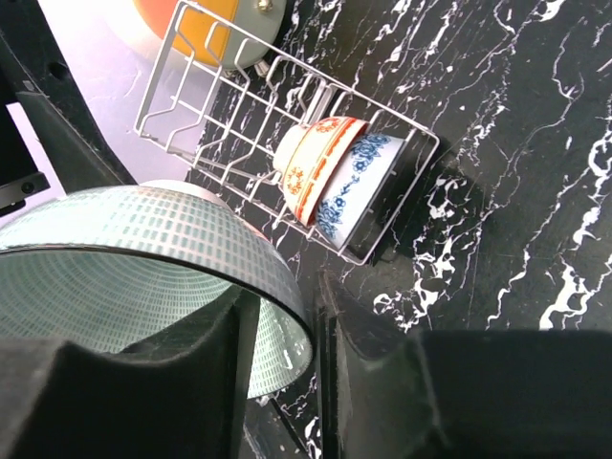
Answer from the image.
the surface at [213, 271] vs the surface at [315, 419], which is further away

The surface at [315, 419].

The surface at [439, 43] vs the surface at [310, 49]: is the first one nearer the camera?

Yes.

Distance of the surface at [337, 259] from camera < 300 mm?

No.

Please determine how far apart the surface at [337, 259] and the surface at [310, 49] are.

323 mm.

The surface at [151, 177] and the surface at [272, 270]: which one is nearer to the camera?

The surface at [272, 270].

